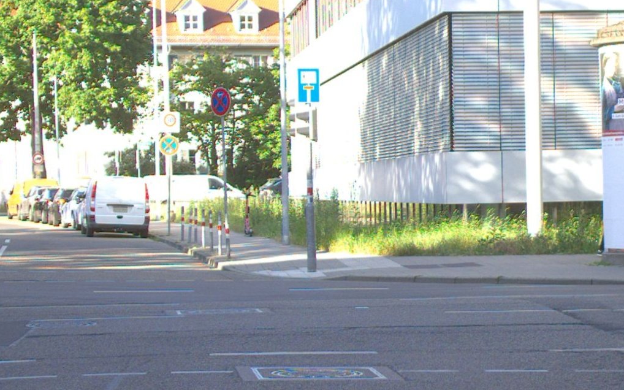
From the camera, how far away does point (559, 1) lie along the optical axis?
46915 mm

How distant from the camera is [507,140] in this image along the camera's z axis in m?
47.0

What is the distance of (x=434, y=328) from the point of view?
2162 cm

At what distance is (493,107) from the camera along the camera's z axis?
47.0 meters

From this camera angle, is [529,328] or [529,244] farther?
[529,244]

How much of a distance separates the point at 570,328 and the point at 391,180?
3962 cm

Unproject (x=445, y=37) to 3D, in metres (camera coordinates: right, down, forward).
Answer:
(3.23, -3.78, 50.51)

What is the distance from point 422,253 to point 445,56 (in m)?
11.0

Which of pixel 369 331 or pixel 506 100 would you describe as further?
pixel 506 100

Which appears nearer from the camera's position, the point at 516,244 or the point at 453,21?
the point at 516,244

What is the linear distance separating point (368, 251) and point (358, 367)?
25.0 meters

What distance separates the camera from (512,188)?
1848 inches

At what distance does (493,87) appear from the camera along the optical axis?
47013 millimetres

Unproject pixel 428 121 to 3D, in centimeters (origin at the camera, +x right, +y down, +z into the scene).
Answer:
(301, -189, 5406)

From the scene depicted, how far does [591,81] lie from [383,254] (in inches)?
335

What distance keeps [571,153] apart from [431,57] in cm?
720

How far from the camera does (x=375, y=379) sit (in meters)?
16.2

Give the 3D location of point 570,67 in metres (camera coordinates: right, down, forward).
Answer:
(5.84, -2.84, 47.19)

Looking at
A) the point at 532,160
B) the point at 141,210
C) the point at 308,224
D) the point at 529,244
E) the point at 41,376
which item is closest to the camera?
the point at 41,376

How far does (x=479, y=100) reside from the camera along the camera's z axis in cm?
4700

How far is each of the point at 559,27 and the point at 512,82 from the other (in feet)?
5.36

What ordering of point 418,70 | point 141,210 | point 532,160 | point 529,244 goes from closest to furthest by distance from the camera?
point 529,244, point 532,160, point 418,70, point 141,210

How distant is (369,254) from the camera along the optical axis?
1636 inches
